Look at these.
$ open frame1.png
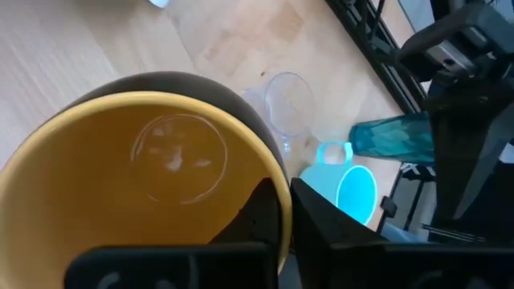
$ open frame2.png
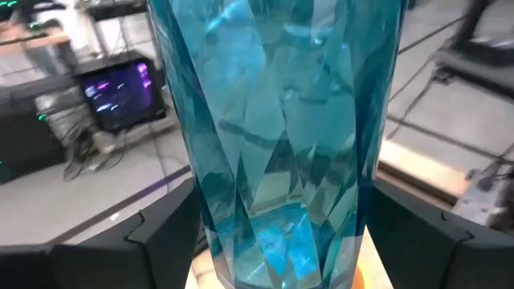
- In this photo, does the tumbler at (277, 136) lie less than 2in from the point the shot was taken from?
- No.
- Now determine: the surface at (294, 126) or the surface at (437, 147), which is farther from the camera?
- Looks like the surface at (437, 147).
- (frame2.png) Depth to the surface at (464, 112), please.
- Looks like 94in.
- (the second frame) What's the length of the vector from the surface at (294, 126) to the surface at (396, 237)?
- About 2in.
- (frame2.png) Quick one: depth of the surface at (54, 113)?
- The surface at (54, 113) sits about 71in away.
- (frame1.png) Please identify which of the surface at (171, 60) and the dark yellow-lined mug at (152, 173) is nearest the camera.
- The dark yellow-lined mug at (152, 173) is closer to the camera.
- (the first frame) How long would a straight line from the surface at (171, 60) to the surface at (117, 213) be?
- The distance is about 7in.
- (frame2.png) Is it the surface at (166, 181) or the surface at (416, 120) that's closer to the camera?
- the surface at (166, 181)
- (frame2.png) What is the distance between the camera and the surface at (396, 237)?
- About 3in.
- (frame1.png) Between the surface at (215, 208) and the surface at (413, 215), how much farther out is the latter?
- By about 78in.
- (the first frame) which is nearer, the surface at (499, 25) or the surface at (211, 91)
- Looks like the surface at (211, 91).
